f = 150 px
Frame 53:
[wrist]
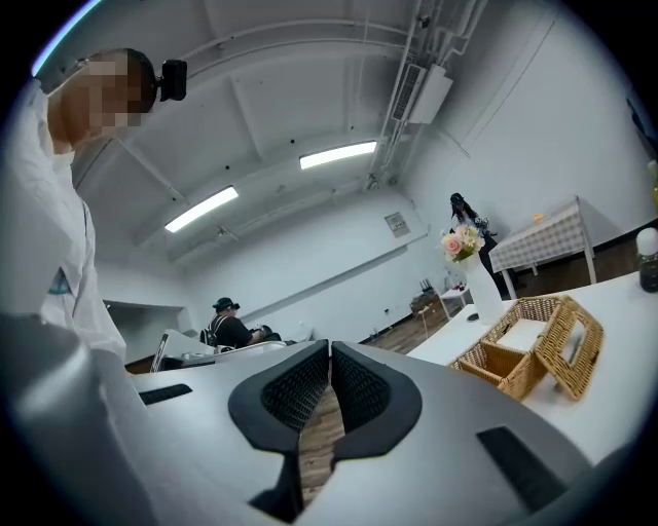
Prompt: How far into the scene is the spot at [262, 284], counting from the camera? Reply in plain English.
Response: Relative to the camera, the spot at [262, 284] sits at a depth of 287 cm.

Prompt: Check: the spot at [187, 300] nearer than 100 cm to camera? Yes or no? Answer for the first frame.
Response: No

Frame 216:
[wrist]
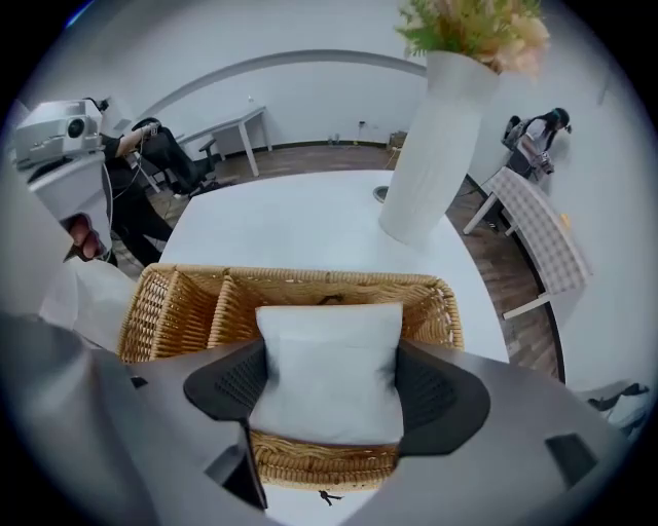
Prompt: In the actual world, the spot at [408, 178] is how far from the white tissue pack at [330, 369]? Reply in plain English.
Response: The vector from the spot at [408, 178] to the white tissue pack at [330, 369] has a length of 21 cm.

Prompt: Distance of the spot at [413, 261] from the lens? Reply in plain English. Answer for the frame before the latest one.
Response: The distance from the camera to the spot at [413, 261] is 308 cm.

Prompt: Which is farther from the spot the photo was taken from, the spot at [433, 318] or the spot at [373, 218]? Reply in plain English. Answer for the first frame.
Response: Looking at the spot at [433, 318] and the spot at [373, 218], the one further back is the spot at [373, 218].

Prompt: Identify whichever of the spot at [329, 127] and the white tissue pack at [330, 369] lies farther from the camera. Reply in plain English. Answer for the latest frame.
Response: Between the spot at [329, 127] and the white tissue pack at [330, 369], the one lying at greater depth is the spot at [329, 127].

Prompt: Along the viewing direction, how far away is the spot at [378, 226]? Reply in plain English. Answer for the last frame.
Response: The spot at [378, 226] lies at roughly 27 cm from the camera.

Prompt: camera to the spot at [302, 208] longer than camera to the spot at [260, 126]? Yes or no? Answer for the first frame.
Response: Yes

